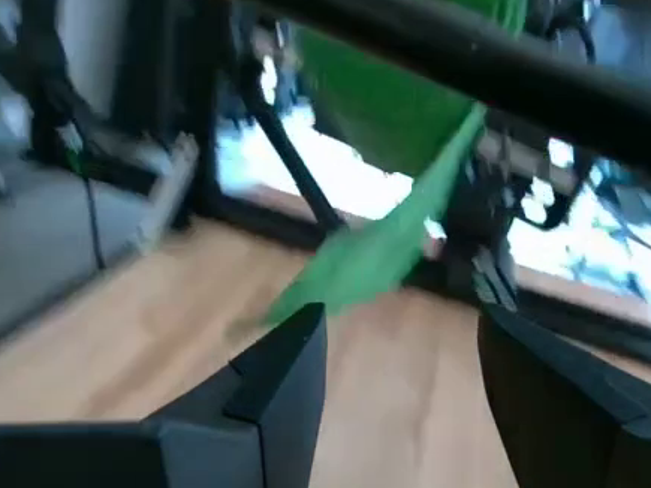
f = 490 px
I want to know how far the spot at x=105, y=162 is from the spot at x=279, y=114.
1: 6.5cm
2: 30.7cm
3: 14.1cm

2

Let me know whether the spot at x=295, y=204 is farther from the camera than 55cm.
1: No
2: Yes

2

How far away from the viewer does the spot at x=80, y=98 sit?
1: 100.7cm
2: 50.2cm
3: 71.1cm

3

